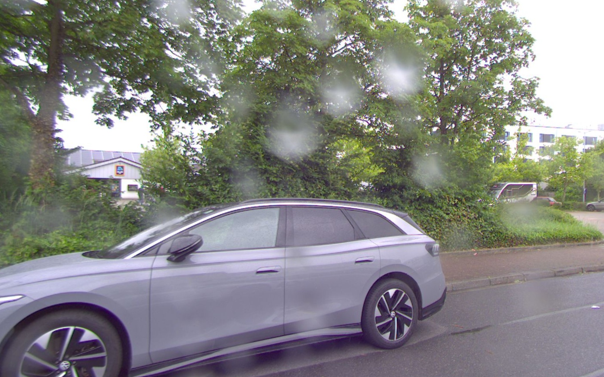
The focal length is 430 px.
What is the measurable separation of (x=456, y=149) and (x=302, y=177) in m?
4.47

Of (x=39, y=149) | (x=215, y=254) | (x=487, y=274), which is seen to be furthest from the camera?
(x=39, y=149)

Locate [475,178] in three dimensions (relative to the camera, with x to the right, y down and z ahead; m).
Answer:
(5.09, -0.27, 12.18)

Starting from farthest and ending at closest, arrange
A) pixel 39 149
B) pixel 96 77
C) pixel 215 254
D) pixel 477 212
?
pixel 477 212
pixel 96 77
pixel 39 149
pixel 215 254

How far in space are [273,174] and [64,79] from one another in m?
6.12

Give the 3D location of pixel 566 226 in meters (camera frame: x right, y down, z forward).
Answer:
(8.50, 1.18, 13.06)

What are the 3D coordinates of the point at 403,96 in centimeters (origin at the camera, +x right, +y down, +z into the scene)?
(229, -197, 938)

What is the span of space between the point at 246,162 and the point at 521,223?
937 centimetres

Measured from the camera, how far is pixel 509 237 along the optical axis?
460 inches

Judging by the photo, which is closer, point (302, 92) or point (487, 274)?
point (487, 274)

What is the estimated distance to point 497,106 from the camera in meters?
13.3

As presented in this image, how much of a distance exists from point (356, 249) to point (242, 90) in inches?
275

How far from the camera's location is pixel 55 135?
11.1 m

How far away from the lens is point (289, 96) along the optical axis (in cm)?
938

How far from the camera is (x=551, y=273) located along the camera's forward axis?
8705 mm

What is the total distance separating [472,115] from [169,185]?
1037cm

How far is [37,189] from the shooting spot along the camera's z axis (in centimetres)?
898

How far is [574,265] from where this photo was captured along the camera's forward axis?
9.22 m

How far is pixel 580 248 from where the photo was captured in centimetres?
1139

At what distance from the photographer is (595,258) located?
32.5 feet

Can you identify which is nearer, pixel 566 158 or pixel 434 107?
pixel 434 107

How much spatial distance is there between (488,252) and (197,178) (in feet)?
24.1

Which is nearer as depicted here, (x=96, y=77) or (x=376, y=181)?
(x=96, y=77)
